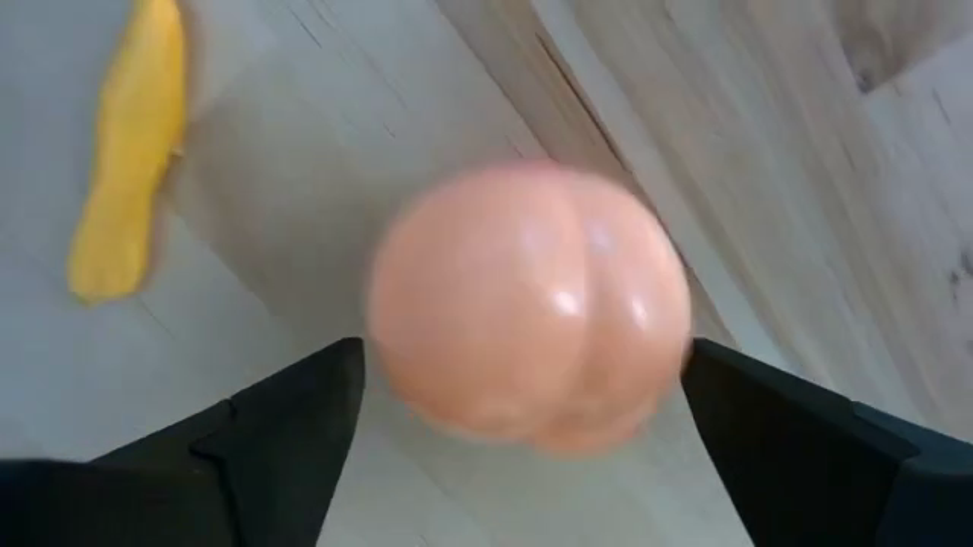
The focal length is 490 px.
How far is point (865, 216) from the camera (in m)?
0.106
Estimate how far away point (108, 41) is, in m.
0.098
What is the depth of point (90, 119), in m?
0.104
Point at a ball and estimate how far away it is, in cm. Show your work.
Pixel: (399, 328)
Opposite edges: (371, 271), (691, 332)
Apparent size = sqrt((691 - 371)^2 + (332 - 271)^2) = 326 px
True size ≈ 6.5 cm
Depth = focal length * true size / apparent size = 490 * 6.5 / 326 = 9.8 cm
